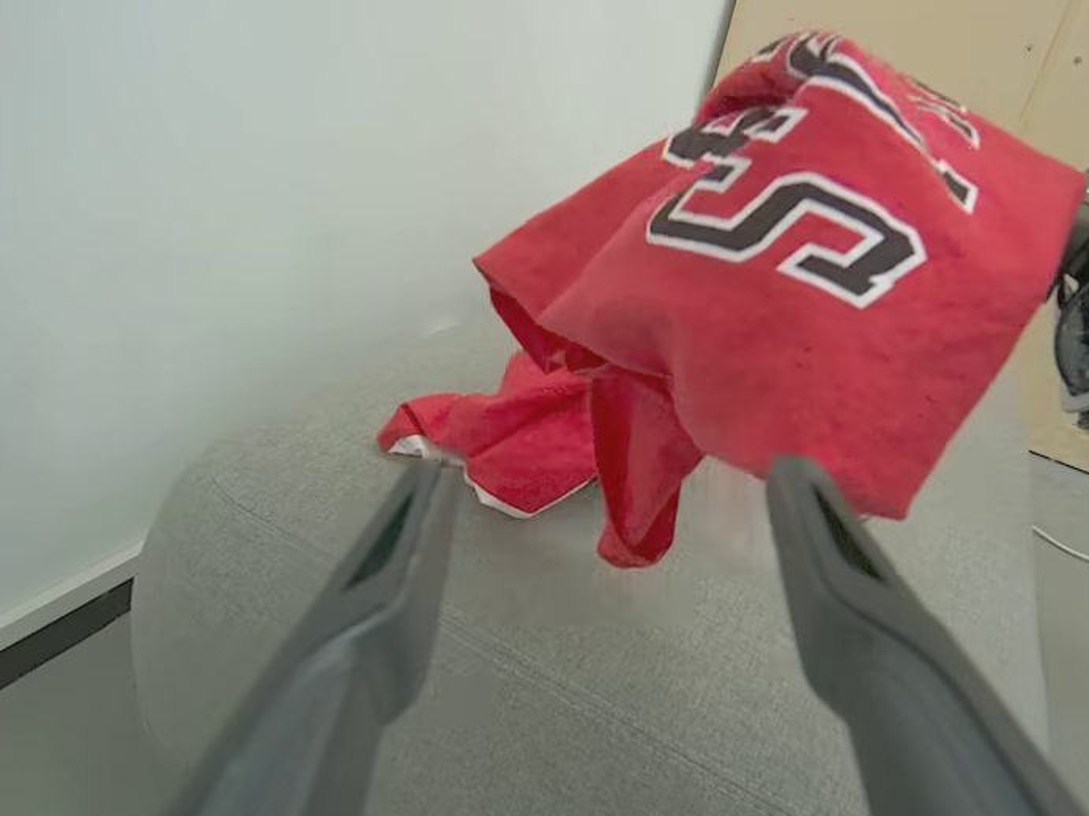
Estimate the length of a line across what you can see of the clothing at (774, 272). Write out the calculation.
Actual size: about 10.2 cm
Endpoints: (674, 135), (925, 479)
Apparent size = sqrt((925 - 674)^2 + (479 - 135)^2) = 426 px
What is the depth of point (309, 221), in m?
0.772
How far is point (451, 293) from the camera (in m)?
1.063
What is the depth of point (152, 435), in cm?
70.3
